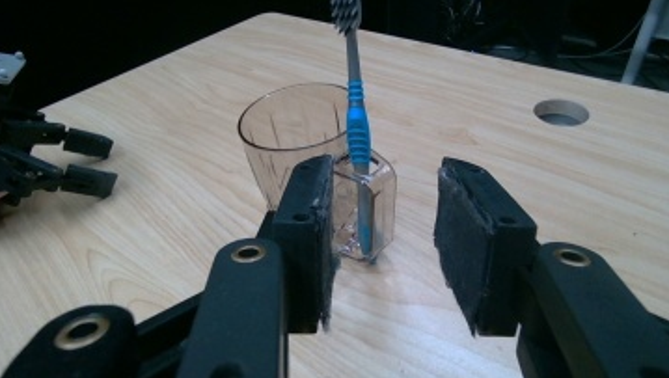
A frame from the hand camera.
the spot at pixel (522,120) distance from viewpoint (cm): 38.3
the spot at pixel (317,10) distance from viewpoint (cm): 154.1
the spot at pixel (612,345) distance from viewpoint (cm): 5.1
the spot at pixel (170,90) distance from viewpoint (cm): 53.7
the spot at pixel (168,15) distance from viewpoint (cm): 107.5
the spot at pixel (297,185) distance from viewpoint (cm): 8.9
